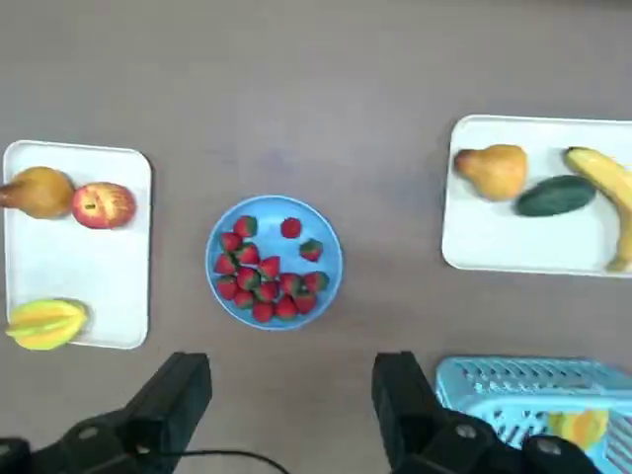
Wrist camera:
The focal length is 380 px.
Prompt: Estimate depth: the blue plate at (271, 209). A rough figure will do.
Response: 0.56 m

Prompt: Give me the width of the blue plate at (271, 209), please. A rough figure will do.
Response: 0.20 m

